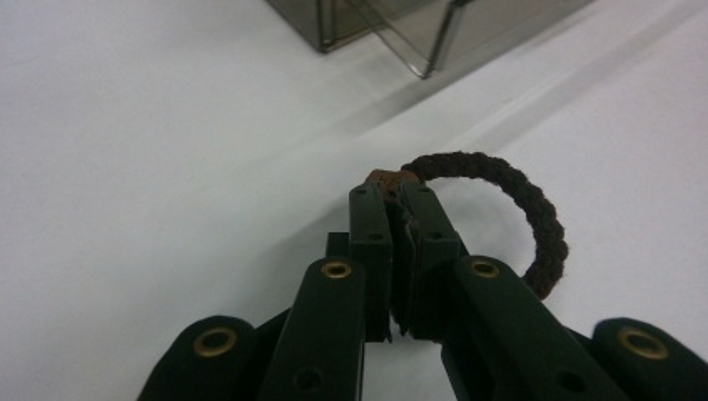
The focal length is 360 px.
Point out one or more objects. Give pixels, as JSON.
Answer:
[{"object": "dark braided hair tie", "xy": [503, 211]}]

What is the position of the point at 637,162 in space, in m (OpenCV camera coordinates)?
(0.123, -0.017, 0.157)

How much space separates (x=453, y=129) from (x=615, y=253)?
80mm

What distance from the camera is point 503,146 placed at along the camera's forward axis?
6.23 inches

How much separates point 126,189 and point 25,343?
0.059m

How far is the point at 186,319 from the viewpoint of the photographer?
122mm

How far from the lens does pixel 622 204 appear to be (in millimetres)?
147

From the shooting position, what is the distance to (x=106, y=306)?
12.3 centimetres

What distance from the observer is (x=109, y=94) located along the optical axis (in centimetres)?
16.4

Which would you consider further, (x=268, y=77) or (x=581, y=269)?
(x=268, y=77)

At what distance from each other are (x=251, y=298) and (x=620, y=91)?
194 millimetres

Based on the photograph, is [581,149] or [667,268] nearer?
[667,268]

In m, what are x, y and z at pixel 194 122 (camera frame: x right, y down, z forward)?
(-0.070, -0.034, 0.159)

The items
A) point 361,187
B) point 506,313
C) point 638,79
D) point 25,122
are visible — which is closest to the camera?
point 506,313

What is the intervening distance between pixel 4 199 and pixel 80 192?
2.8 centimetres

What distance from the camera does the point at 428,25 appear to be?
0.371 feet

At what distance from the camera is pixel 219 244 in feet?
0.440

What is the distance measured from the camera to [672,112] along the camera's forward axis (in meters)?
0.170
